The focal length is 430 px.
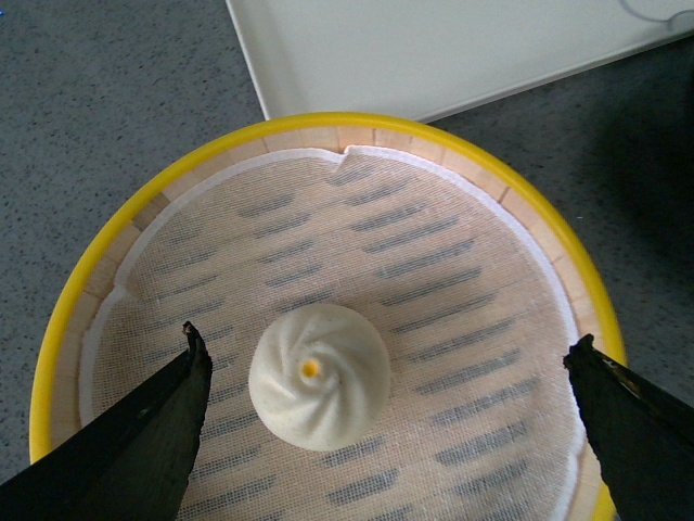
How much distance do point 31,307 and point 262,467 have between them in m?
0.168

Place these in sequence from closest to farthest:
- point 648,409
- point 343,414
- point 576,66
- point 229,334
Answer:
point 648,409 → point 343,414 → point 229,334 → point 576,66

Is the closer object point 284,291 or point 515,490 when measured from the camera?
point 515,490

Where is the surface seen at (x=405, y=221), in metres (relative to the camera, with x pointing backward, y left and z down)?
(-0.212, -0.029, -0.022)

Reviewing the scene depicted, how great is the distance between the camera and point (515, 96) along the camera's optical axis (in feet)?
0.888

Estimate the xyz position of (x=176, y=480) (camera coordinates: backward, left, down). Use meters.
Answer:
(-0.084, 0.033, 0.042)

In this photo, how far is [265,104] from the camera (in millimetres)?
270

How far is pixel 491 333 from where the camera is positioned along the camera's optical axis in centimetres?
19.2

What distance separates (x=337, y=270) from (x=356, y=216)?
3.0 centimetres

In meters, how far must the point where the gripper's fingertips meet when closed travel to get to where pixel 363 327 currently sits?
0.070

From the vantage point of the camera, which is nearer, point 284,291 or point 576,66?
point 284,291

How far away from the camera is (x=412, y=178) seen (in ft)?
0.689

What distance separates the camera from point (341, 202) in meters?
0.217

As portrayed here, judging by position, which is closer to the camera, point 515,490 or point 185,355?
point 185,355

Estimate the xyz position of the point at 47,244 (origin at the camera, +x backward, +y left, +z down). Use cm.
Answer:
(-25.6, 17.8, -1.3)

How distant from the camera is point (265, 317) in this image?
20.0cm

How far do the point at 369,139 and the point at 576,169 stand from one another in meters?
0.132

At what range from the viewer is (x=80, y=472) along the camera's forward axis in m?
0.061

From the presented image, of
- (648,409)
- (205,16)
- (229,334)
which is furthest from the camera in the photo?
(205,16)

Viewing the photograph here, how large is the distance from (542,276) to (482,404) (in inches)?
2.39

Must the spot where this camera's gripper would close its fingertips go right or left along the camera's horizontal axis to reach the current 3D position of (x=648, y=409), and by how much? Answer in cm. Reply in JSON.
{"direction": "right", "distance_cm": 4.5}

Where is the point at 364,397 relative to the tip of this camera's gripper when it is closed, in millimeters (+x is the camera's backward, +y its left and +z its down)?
(-58, 2, 27)

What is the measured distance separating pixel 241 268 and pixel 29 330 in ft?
0.436

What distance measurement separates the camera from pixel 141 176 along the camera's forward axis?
26.8 cm

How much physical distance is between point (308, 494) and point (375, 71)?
25.1cm

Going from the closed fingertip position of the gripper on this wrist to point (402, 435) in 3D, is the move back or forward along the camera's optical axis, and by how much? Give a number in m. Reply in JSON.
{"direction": "forward", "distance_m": 0.078}

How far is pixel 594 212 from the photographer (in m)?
0.239
